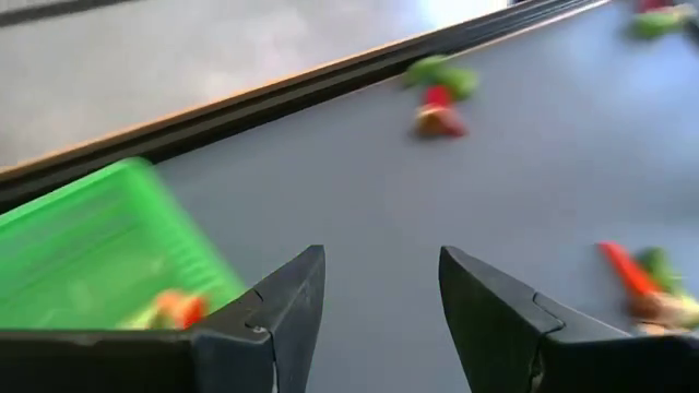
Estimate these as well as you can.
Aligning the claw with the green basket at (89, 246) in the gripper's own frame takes 6.6 inches to the left and 1.7 inches down.
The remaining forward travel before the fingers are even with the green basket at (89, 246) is 3.6 inches.
